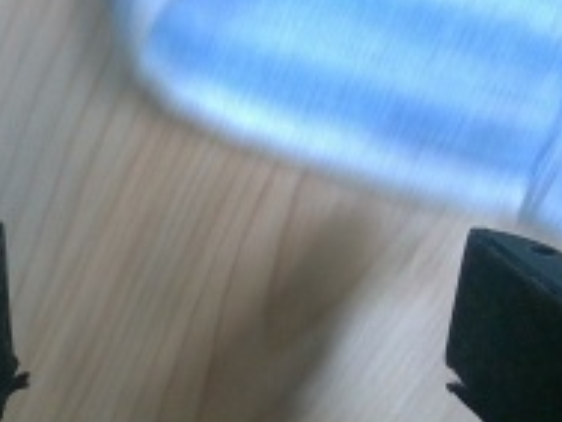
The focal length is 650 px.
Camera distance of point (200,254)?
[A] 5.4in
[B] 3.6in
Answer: A
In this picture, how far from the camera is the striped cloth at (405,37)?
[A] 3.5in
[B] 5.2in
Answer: B
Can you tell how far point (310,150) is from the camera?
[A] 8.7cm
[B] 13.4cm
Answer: B
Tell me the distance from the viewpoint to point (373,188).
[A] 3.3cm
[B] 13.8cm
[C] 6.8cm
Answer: B
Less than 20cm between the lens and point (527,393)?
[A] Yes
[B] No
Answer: A
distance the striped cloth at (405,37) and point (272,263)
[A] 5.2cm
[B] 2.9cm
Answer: A
